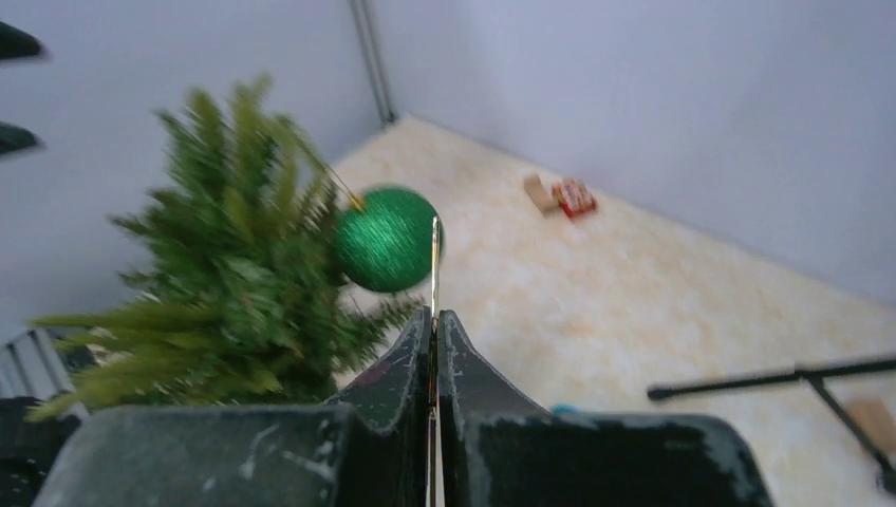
Input: Relative to the tree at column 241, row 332, is the camera's pointing error a leftward one?
Output: no
Input: Imagine arms parked at each side of the frame. Which arm, left or right, would need to stretch less to reach the tree?
Output: left
